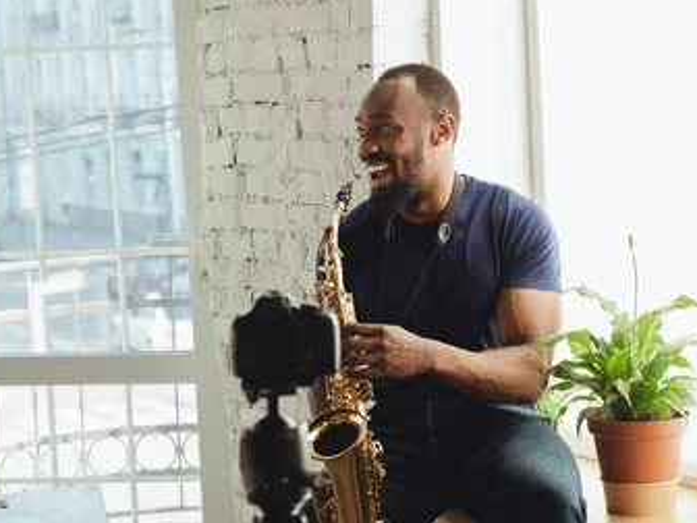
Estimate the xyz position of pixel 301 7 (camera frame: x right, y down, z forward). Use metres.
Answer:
(-0.12, -0.64, 3.42)

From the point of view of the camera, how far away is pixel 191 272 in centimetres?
407

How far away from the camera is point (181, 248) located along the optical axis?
4.09m

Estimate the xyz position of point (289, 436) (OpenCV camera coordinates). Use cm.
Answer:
(-6, 18, 139)

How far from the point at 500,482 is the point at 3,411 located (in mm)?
2180

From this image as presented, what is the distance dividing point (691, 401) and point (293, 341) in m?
1.53

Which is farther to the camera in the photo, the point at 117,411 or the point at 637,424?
the point at 117,411

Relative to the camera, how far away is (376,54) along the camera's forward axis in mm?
3275

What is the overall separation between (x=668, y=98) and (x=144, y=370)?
1898 mm

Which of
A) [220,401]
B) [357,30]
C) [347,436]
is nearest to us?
[347,436]

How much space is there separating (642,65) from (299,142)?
910 millimetres

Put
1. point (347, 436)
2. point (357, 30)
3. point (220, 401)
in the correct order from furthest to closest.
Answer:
point (220, 401) > point (357, 30) > point (347, 436)

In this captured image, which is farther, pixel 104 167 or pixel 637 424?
pixel 104 167

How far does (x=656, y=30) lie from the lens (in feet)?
9.83

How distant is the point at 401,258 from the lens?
2952 mm

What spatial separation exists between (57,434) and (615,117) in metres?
2.09

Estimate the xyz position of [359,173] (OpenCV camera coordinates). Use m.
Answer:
(0.03, -0.22, 3.30)

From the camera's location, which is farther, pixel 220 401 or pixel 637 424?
pixel 220 401

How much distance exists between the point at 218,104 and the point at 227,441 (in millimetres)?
1049

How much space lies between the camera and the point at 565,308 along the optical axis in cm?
335

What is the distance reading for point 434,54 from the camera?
3376mm

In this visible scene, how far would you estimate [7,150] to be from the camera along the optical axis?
166 inches

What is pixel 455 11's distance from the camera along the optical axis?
3.36 metres
